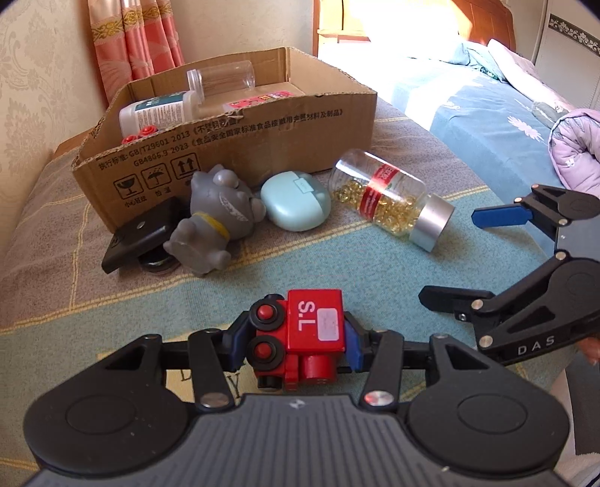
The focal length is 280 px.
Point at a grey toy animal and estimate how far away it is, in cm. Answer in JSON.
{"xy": [217, 213], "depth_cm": 16.8}
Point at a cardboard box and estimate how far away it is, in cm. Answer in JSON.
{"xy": [233, 149], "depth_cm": 19.6}
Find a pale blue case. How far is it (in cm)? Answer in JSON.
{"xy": [296, 204], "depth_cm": 19.9}
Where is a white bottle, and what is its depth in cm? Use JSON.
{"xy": [157, 111], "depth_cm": 23.8}
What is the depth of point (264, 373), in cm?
12.0
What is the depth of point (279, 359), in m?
0.120
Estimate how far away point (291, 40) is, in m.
1.166
